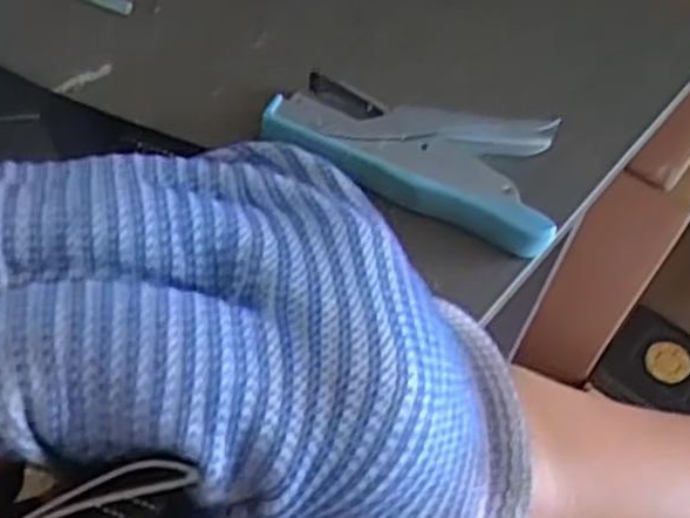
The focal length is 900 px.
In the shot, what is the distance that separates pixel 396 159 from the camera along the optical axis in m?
0.45

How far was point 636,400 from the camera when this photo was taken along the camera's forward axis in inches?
41.92

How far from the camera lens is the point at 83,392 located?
10.3cm

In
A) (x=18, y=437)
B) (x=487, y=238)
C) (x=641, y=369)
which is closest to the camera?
(x=18, y=437)

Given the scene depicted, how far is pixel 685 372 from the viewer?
108.1 centimetres

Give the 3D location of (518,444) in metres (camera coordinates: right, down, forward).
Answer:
(0.030, 0.033, 0.158)

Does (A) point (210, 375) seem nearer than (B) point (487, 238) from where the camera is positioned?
Yes

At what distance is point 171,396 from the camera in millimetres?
103

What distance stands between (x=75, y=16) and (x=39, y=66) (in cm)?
4.1

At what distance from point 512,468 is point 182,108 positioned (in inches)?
14.15

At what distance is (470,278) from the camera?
0.45m

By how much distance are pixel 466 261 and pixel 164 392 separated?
35.5cm

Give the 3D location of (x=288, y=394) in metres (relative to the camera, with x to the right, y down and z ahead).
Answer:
(-0.007, 0.017, 0.110)

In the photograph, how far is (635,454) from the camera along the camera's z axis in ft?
0.66

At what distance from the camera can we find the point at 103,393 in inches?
4.03

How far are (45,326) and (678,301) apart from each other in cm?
128.5

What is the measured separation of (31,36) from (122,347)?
0.44 metres

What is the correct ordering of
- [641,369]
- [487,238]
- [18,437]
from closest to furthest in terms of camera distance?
[18,437], [487,238], [641,369]

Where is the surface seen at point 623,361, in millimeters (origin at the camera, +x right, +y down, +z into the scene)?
(341, 125, 1102)

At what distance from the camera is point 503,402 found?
16.2 cm

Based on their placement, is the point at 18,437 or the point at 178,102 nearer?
the point at 18,437

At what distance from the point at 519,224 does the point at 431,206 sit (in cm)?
4.3

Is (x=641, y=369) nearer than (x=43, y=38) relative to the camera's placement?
No
